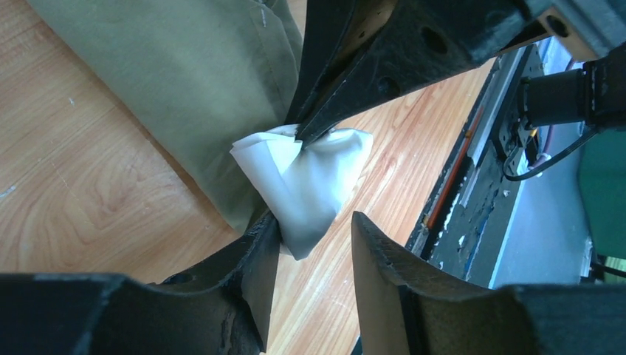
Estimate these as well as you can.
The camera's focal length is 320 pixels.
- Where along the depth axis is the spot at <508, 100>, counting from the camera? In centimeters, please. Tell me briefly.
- 38.3 centimetres or so.
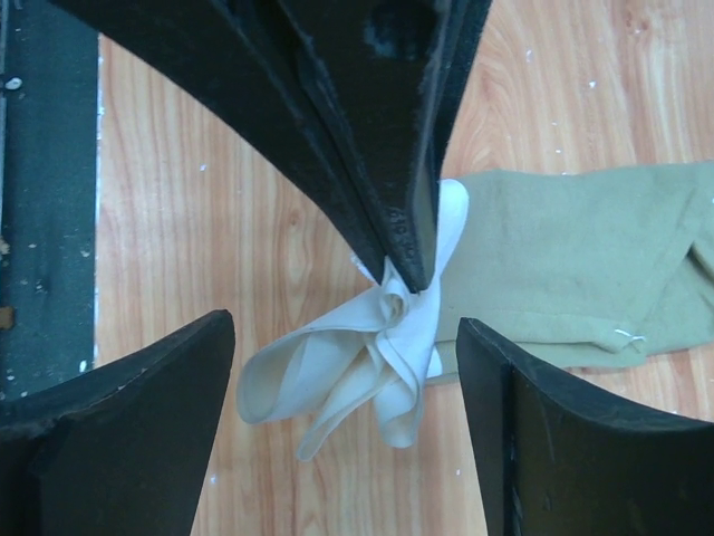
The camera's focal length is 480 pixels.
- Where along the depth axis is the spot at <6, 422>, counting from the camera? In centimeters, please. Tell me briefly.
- 6.7 centimetres or so.
